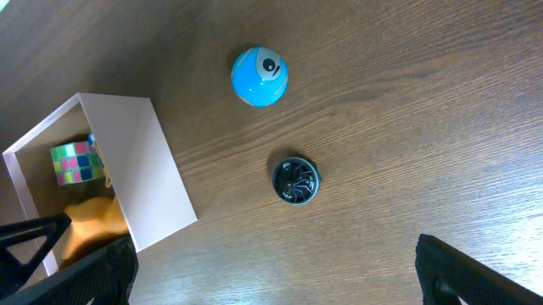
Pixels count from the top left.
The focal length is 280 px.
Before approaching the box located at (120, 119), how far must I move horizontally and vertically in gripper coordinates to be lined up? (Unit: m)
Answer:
0.183 metres left, 0.031 metres down
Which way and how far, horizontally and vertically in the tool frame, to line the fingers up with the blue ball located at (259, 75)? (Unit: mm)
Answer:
11 millimetres left, 27 millimetres up
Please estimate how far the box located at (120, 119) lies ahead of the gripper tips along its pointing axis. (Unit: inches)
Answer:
about 9.7 inches
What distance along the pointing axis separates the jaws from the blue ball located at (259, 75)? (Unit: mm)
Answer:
about 201 millimetres
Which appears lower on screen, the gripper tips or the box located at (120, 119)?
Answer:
the gripper tips
